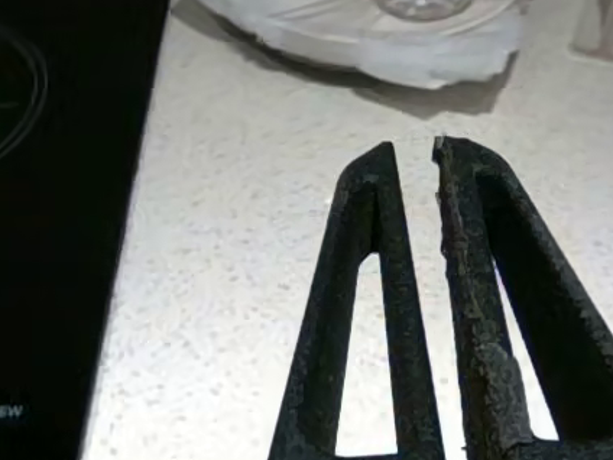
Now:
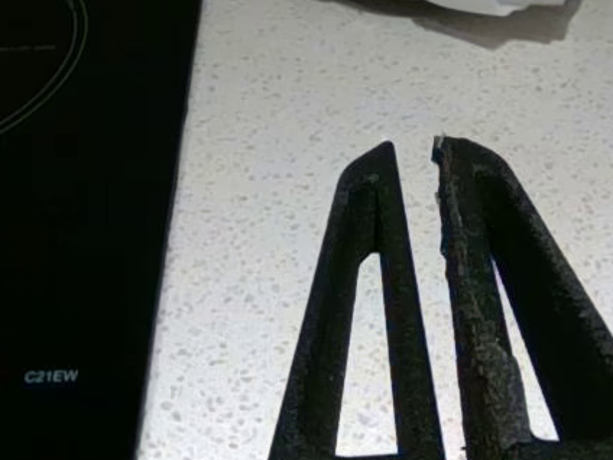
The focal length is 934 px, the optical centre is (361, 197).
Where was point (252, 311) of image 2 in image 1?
[189, 355]
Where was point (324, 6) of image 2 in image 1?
[270, 75]
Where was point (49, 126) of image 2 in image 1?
[6, 178]
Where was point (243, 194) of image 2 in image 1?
[186, 247]
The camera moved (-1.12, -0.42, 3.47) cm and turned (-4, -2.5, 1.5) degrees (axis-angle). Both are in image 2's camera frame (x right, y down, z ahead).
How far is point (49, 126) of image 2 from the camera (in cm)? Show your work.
In image 1: (6, 178)
Lens distortion: small
Without the rotation = (6, 178) rotated by (4, 2.5, -1.5) degrees = (50, 122)
Shift in y = 122 − 126 = -4 px, too small to triangulate
Depth by eye ≈ 47.0 cm
